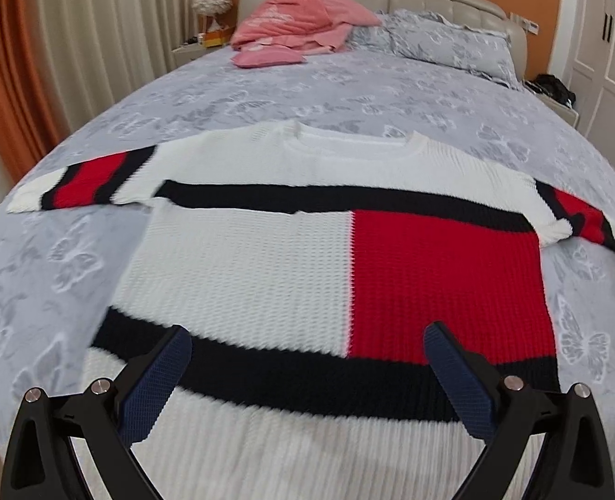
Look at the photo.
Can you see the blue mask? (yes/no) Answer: No
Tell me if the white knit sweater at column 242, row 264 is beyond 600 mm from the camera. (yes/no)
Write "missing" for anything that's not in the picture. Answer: No
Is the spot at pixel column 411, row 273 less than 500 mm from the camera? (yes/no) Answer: Yes
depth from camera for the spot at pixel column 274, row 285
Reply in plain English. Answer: The z-distance from the camera to the spot at pixel column 274, row 285 is 243 mm.
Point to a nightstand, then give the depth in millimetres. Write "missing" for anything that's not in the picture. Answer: column 190, row 53, 1465 mm
